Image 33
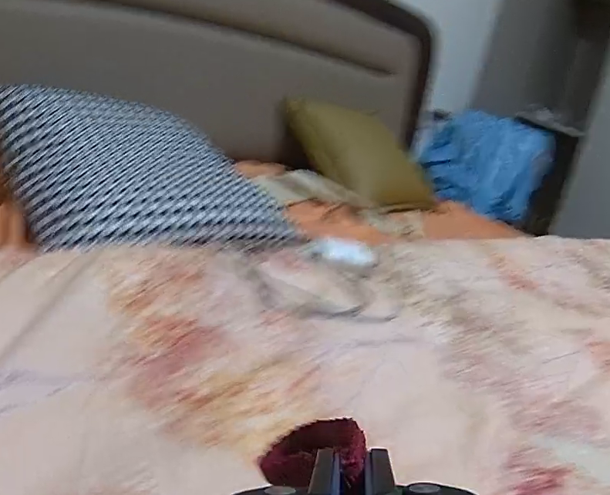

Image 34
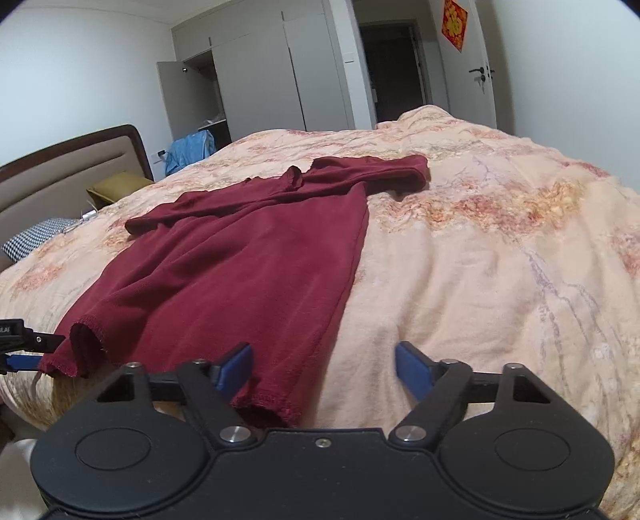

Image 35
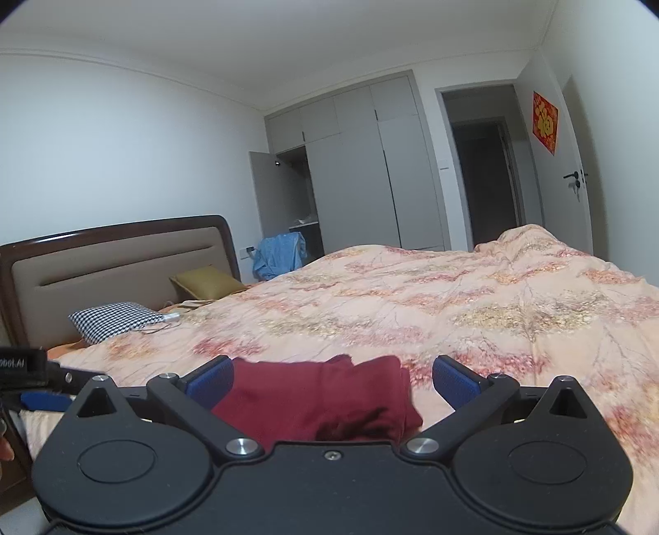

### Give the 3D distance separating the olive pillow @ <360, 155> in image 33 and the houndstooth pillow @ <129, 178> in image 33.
The distance is about 79.7 cm.

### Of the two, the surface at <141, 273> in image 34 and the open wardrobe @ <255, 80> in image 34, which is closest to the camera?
It looks like the surface at <141, 273> in image 34 is nearer.

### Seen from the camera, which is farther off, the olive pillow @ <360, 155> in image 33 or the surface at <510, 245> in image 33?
It would be the olive pillow @ <360, 155> in image 33.

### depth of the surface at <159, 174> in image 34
244.5 cm.

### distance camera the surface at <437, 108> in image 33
Its depth is about 243.8 cm.

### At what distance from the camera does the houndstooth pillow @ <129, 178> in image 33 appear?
Its depth is about 74.6 cm.

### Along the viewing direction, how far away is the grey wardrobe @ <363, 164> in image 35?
That's 293.2 cm.

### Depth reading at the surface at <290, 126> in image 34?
Depth: 275.5 cm.

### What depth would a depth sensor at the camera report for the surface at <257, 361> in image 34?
Its depth is about 16.0 cm.

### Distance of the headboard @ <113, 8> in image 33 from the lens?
Maybe 108.5 cm.

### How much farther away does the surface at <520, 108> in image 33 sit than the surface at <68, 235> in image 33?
About 229.3 cm further away.

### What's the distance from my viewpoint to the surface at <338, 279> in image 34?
Its depth is about 21.1 cm.

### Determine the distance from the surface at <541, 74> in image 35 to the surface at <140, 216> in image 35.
roughly 323.5 cm

